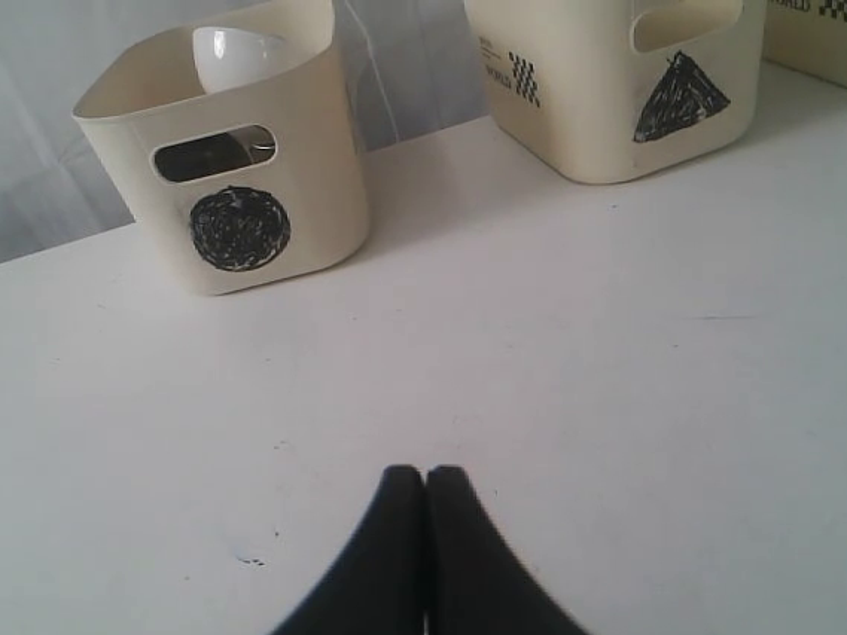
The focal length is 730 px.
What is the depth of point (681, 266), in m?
0.432
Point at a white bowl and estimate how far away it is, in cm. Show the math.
Position in the image: (232, 58)
Endpoints: (195, 63), (286, 40)
Size in pixels = √((286 − 195)² + (63 − 40)²) = 94 px
True size ≈ 7.0 cm
Depth = focal length × true size / size in pixels = 730 × 7.0 / 94 = 54.4 cm
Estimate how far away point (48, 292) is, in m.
0.612
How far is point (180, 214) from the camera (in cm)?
47.9
